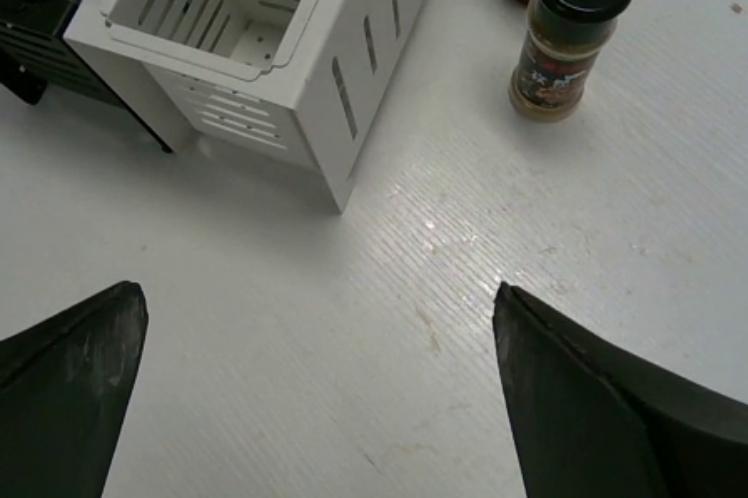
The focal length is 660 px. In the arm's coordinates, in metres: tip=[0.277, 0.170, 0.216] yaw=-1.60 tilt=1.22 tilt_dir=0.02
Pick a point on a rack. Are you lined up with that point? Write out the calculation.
Rack: at (363, 67)
Going straight down, the gripper lands at: (376, 384)
Offset right in the picture ≈ -0.001 m
Offset up in the picture ≈ 0.138 m
Picture right, in the arm's axes = (cos(yaw), sin(yaw)) = (cos(-1.60), sin(-1.60)) = (-0.029, -1.000)
Picture up, in the arm's axes = (-sin(yaw), cos(yaw)) = (1.000, -0.029)
Move = offset right × picture right + offset up × picture up = -0.001 × (-0.029, -1.000) + 0.138 × (1.000, -0.029) = (0.138, -0.003) m
Goal = tip + move = (0.277, 0.170) + (0.138, -0.003) = (0.415, 0.167) m
Distance to move = √(0.138² + (-0.003)²) = 0.138 m
Lined up (within 0.02 m)? 0.138 ≥ 0.02, so no
